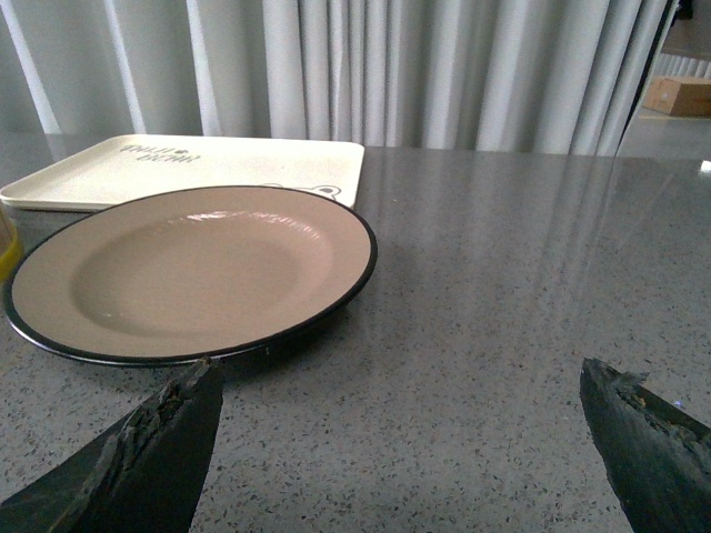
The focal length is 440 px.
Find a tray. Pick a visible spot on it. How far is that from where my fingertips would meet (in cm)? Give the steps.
Where the fingertips would meet: at (390, 371), depth: about 10.0 cm
Tray: at (127, 167), depth: about 60.2 cm
Forward = object depth - fingertip depth = 60.2 - 10.0 = 50.2 cm
Right of the fingertips: about -32.1 cm
Down from the fingertips: about -16.6 cm
Total distance = sqrt(forward^2 + right^2 + down^2) = sqrt(50.2^2 + (-32.1)^2 + (-16.6)^2) = 61.9 cm
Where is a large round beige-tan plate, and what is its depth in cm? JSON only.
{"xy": [183, 277], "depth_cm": 31.5}
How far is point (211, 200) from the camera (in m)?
0.37
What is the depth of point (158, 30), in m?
0.66
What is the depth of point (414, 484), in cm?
19.8
